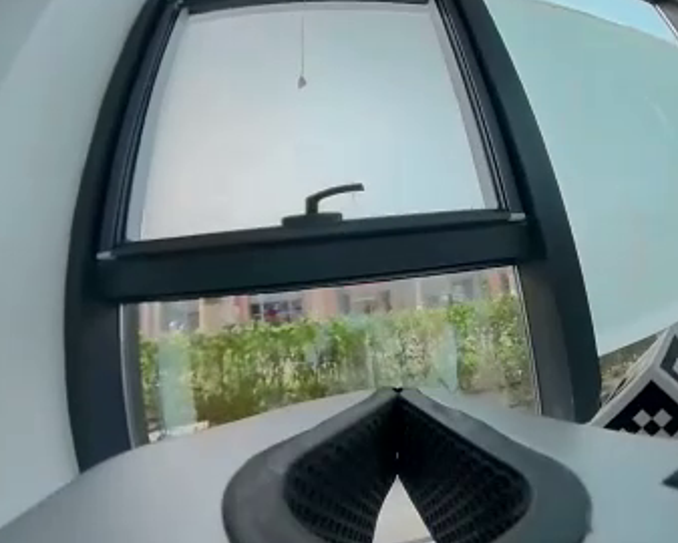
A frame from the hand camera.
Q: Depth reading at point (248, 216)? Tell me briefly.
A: Around 0.590 metres.
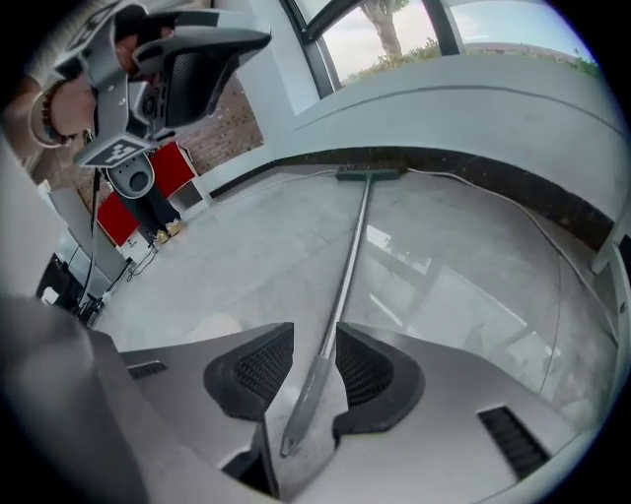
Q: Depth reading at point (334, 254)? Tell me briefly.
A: Around 0.274 metres.
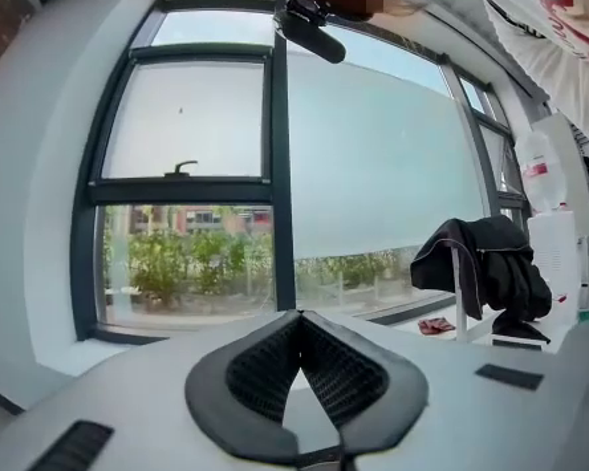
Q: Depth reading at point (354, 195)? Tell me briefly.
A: Around 0.988 metres.
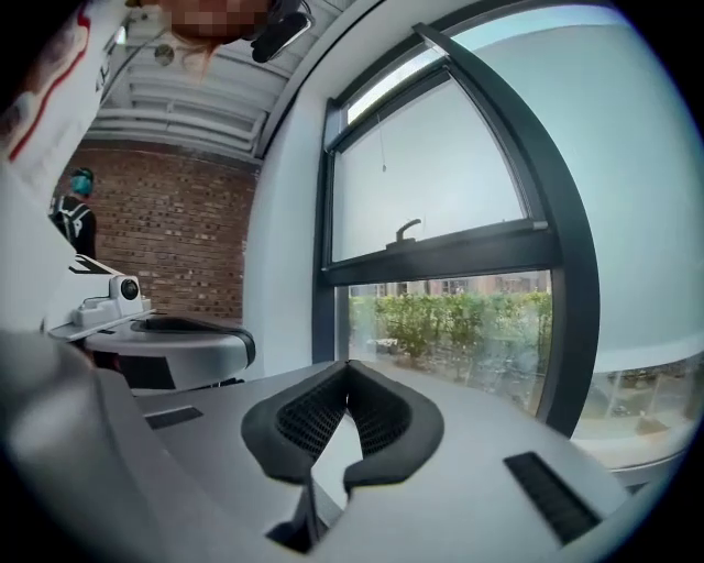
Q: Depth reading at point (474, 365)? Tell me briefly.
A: Around 0.385 metres.
